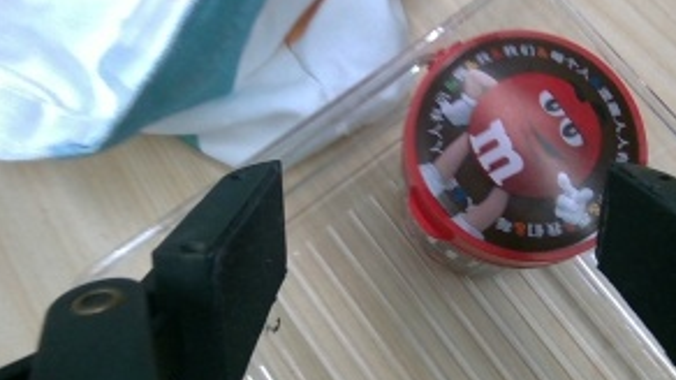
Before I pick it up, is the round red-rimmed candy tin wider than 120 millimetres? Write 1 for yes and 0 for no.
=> 0
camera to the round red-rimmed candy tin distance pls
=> It's roughly 131 millimetres from the lens.
